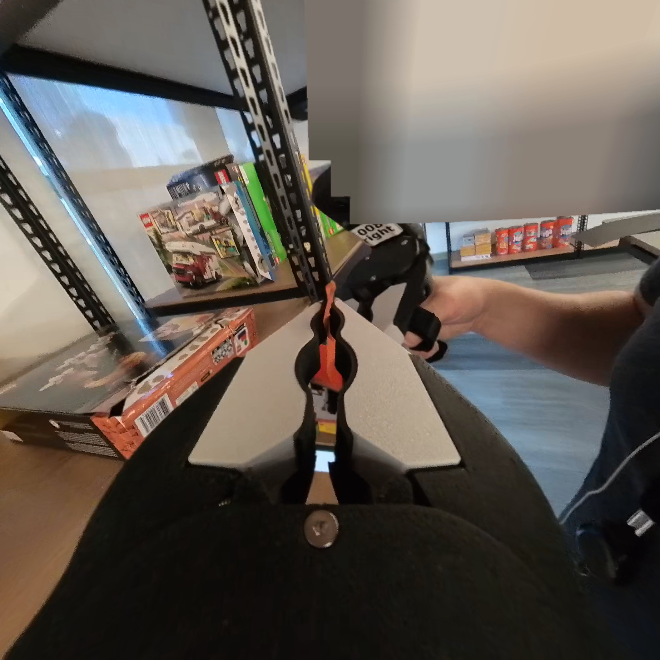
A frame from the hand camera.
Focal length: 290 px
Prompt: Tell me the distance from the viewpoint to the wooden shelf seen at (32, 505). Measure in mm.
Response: It's roughly 250 mm from the lens.

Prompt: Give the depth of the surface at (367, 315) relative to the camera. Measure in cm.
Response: 23.6 cm, roughly.

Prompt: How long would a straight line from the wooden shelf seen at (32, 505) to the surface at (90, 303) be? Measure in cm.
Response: About 60.8 cm, straight-line.

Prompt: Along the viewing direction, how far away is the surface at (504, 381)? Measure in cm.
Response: It's about 178.0 cm away.

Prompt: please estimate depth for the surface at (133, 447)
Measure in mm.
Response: The depth is 243 mm.

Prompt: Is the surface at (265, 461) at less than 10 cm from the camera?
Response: yes

